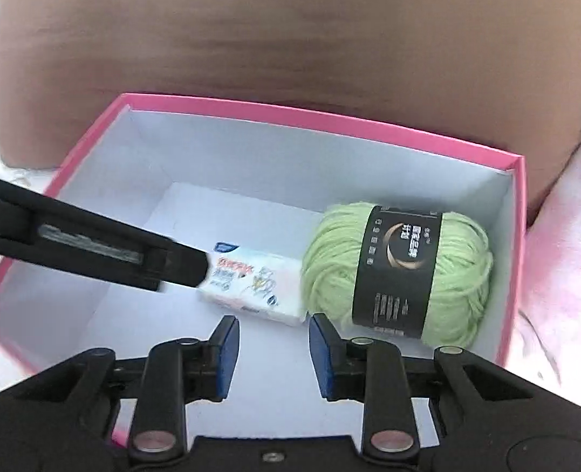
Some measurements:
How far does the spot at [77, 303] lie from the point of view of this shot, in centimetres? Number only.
28.3
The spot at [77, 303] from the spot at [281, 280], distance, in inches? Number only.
6.4
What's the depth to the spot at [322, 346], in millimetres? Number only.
115
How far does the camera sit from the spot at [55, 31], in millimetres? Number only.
287
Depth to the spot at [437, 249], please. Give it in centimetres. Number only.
20.9
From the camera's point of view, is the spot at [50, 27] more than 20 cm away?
yes
